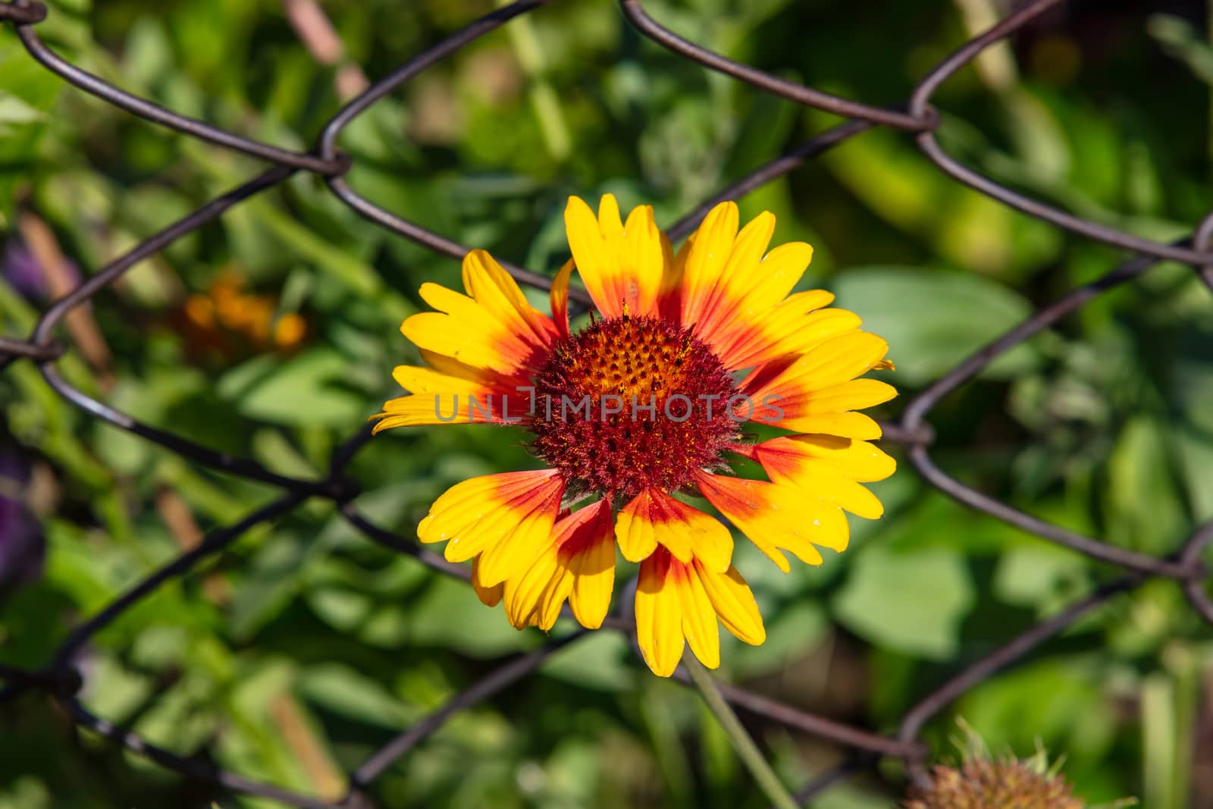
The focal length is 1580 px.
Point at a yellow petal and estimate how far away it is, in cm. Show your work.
Pixel: (776, 515)
Opposite edges: (697, 481), (844, 545)
Apparent size = sqrt((844 - 697)^2 + (545 - 481)^2) = 160 px
True size ≈ 2.0 cm
Depth = focal length * true size / apparent size = 1580 * 2.0 / 160 = 19.8 cm
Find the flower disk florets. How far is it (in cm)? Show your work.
Pixel: (634, 406)
Opposite edges: (534, 416), (735, 402)
Apparent size = sqrt((735 - 534)^2 + (416 - 402)^2) = 201 px
True size ≈ 2.6 cm
Depth = focal length * true size / apparent size = 1580 * 2.6 / 201 = 20.4 cm
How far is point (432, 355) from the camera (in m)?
0.205
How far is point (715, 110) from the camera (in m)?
0.305
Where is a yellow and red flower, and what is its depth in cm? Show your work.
Pixel: (648, 424)
Opposite edges: (375, 431), (895, 394)
Apparent size = sqrt((895 - 375)^2 + (431 - 394)^2) = 521 px
True size ≈ 6.7 cm
Depth = focal length * true size / apparent size = 1580 * 6.7 / 521 = 20.3 cm
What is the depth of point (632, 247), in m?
0.207
